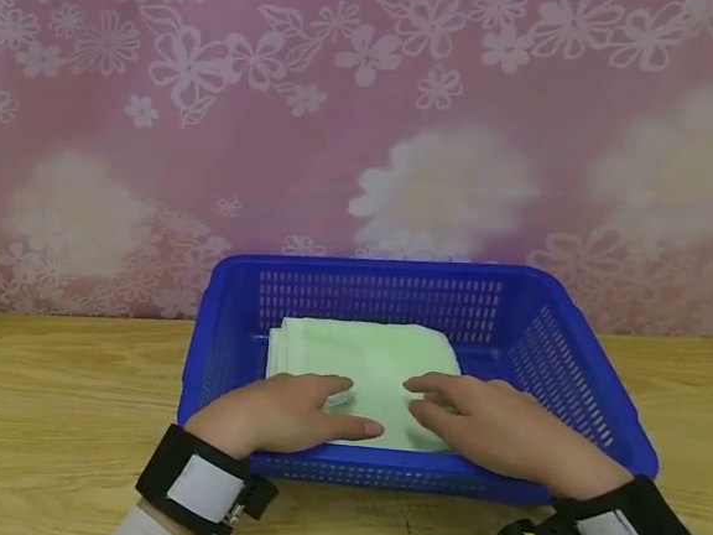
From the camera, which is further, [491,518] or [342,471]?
[491,518]

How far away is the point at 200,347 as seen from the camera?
0.539 metres

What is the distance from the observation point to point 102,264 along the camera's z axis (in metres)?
0.644

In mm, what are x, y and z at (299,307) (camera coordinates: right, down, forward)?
(-63, 50, 673)

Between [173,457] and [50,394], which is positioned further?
[50,394]

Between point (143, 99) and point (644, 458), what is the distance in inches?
19.66

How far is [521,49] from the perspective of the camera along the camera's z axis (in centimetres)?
52.9

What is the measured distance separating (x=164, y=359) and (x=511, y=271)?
38.2 cm

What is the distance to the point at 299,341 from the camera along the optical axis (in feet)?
2.072

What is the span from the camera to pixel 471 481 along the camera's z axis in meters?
0.470

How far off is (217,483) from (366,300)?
33.8 centimetres

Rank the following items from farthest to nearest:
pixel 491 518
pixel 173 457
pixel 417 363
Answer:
pixel 417 363
pixel 491 518
pixel 173 457

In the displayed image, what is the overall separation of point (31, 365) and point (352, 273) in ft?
1.243

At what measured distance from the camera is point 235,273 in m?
0.631

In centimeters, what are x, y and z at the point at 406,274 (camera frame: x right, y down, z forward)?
(5.0, 0.8, 66.5)

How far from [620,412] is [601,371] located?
1.90 inches

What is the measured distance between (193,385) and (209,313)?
93 millimetres

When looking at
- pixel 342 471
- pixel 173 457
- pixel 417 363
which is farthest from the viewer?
pixel 417 363

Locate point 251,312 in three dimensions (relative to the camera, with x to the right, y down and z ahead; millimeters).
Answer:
(-118, 57, 677)

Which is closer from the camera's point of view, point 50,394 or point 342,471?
point 342,471

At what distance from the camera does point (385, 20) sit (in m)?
0.494

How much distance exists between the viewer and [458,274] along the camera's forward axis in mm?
670

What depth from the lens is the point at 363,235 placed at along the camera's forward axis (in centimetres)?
65.9
